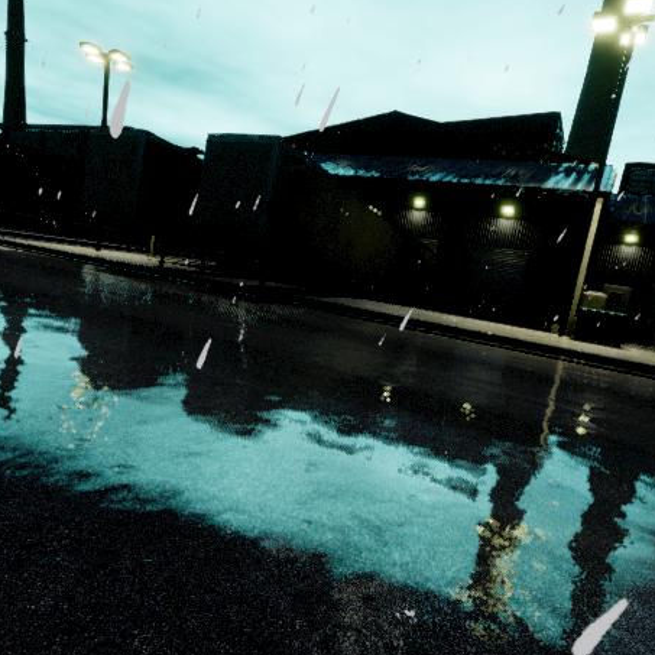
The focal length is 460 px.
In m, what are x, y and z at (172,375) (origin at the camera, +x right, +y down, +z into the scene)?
(-1.56, 0.50, 4.84)

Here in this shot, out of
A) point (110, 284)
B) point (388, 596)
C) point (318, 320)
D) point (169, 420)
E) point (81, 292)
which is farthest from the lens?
point (110, 284)

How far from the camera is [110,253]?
85.1ft

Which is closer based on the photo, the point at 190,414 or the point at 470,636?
the point at 470,636

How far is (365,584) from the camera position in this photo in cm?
191

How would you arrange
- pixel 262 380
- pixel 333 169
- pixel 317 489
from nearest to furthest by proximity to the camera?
pixel 317 489, pixel 262 380, pixel 333 169

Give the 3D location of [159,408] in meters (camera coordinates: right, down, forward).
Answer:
(-1.34, 0.66, 3.80)

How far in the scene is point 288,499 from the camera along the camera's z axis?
2.58 metres

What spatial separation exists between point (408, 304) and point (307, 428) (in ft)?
70.4

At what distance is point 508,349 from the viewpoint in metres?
11.4

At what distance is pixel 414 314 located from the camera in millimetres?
15076

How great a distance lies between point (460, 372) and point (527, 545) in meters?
5.08

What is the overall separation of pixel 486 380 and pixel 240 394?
4.06 metres

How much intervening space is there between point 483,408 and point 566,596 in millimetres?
3319

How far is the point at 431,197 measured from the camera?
26.7m

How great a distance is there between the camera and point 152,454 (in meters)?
2.94

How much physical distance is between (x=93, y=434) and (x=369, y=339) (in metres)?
6.96

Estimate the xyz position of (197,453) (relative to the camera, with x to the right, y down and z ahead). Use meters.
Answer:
(-0.84, 0.83, 3.04)

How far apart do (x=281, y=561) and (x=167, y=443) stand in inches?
57.0

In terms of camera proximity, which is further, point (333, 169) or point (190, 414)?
point (333, 169)

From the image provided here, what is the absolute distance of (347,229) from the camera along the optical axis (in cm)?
1747

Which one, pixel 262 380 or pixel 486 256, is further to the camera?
pixel 486 256

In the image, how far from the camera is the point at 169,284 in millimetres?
15750
